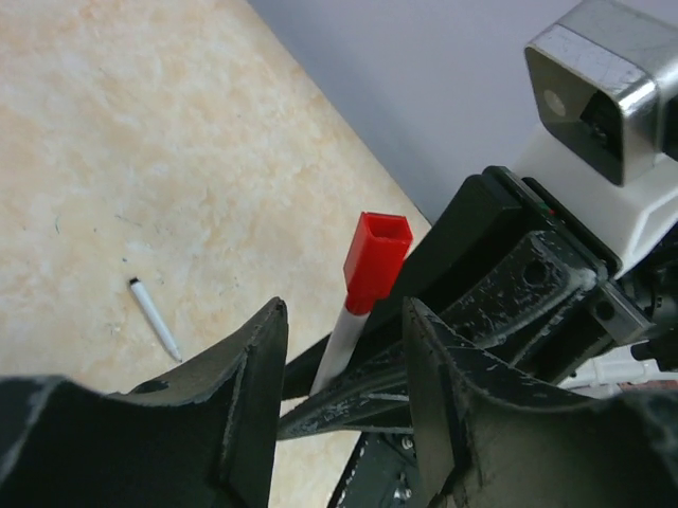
Q: Splitting the picture with one vertical line so the white-barrelled pen located at (138, 286) and the red cap located at (382, 238) land on different sides, which side gets the white-barrelled pen located at (138, 286): right or left?
A: right
B: left
A: B
Q: Moving at the same steady speed straight from the camera, which could the gripper reach last, the red cap located at (382, 238) or the white-barrelled pen located at (138, 286)?
A: the red cap
B: the white-barrelled pen
A: B
Q: Mirror this picture across its horizontal midline: is the white-barrelled pen located at (138, 286) now right or left of centre?
A: right
B: left
A: B
